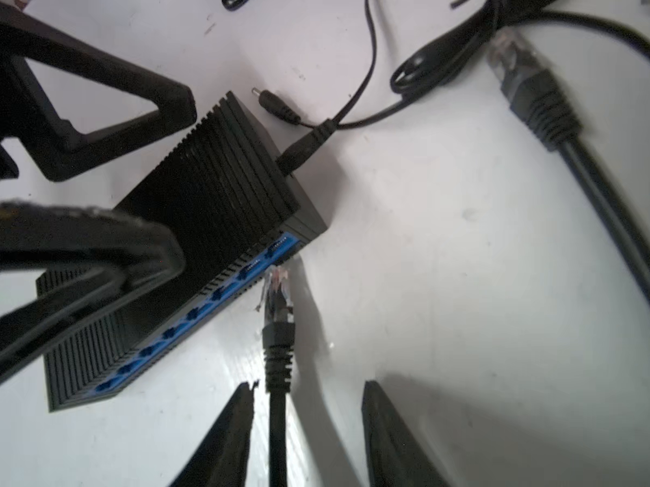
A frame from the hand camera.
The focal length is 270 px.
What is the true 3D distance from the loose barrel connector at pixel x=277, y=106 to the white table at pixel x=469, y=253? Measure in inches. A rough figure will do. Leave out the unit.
4
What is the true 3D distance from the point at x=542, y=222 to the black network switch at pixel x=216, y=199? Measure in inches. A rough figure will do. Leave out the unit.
5
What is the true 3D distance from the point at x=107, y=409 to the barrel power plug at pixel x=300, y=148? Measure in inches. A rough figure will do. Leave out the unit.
6
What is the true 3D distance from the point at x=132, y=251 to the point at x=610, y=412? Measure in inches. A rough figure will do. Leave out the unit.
5
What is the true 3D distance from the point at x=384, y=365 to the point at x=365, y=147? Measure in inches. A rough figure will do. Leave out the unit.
3
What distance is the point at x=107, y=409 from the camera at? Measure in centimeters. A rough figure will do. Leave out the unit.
14
